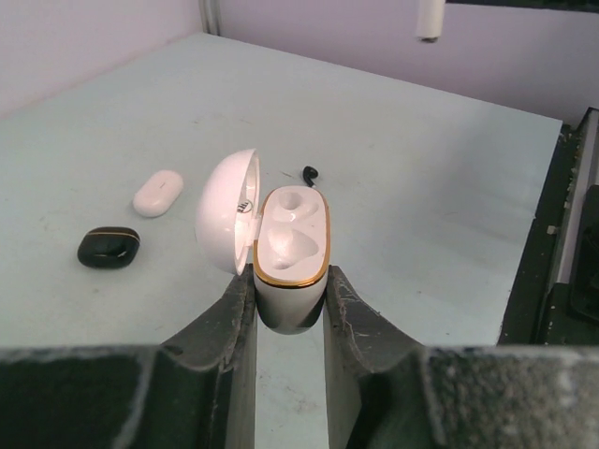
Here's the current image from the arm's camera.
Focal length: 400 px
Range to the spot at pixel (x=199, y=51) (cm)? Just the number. 76.2
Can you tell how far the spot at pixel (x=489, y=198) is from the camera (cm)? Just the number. 45.4
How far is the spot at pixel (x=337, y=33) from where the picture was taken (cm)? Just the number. 73.0
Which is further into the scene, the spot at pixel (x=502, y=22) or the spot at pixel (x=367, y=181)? spot at pixel (x=502, y=22)
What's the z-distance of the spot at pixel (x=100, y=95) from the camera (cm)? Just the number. 63.4
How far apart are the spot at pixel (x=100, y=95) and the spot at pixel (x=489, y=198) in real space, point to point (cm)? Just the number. 58.7
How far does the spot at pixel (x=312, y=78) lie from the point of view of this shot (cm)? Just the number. 67.7
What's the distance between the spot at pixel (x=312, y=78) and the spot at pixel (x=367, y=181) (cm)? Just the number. 28.7
